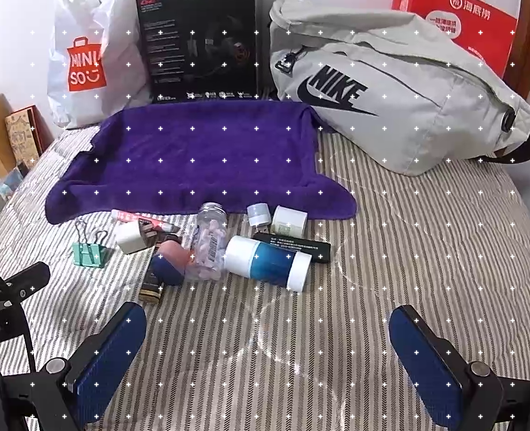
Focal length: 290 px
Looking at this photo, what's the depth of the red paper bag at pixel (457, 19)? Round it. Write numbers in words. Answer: thirty-one centimetres
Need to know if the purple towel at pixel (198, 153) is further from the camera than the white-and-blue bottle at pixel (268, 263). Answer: yep
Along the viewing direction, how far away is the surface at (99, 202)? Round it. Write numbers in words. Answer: thirty-three centimetres
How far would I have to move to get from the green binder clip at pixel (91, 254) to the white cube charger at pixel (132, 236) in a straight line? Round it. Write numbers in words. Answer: six centimetres
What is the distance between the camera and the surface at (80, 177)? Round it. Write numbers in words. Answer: thirty-four centimetres
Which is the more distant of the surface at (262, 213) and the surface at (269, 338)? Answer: the surface at (262, 213)
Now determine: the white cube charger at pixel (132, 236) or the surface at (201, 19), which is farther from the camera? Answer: the surface at (201, 19)
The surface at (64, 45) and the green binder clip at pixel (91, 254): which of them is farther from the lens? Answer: the surface at (64, 45)
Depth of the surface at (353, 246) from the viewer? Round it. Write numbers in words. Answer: twenty-nine centimetres
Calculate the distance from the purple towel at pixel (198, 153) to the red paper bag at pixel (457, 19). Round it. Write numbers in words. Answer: forty-nine centimetres
